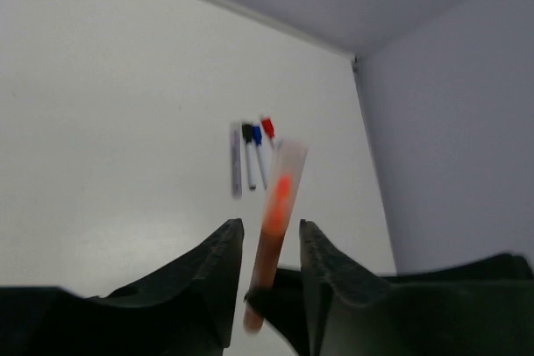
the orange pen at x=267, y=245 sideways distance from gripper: 0.1 cm to the left
